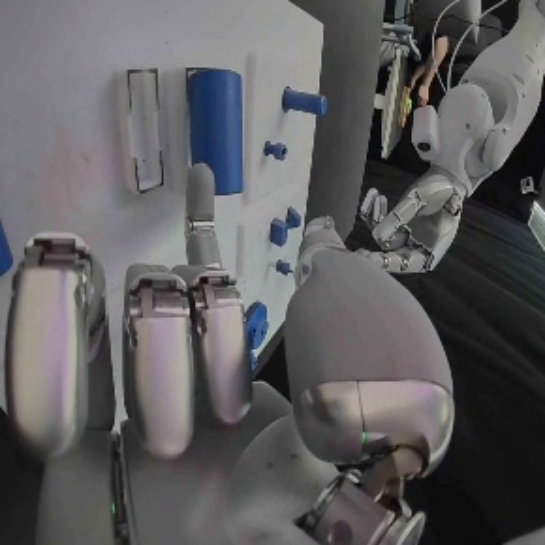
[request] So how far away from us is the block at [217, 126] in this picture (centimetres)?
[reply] 13.1
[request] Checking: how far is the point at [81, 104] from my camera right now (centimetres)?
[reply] 9.0
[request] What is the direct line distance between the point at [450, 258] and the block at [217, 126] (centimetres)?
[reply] 144.2
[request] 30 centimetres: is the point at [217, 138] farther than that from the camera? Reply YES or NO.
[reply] NO
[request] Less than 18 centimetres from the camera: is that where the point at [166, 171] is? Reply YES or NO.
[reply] YES
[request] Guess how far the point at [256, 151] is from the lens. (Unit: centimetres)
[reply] 21.6
